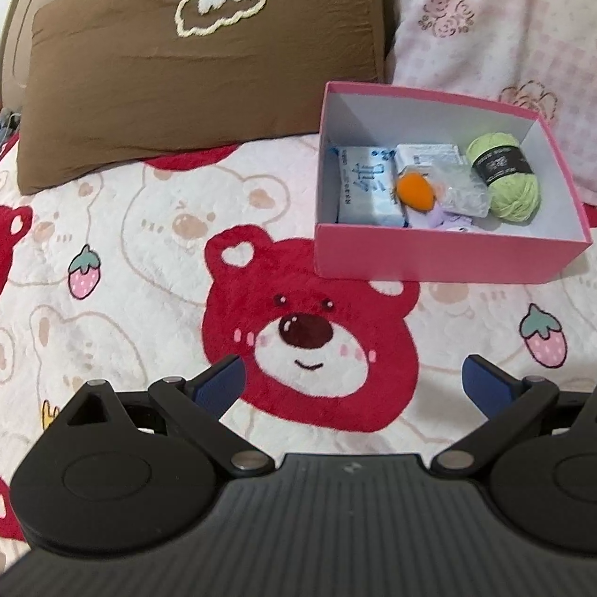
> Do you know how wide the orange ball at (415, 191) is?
~1.5 inches.
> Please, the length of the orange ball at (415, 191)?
~2.1 inches.
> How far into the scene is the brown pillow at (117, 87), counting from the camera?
~13.9 inches.
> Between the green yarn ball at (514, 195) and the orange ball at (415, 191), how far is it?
~4.8 inches.
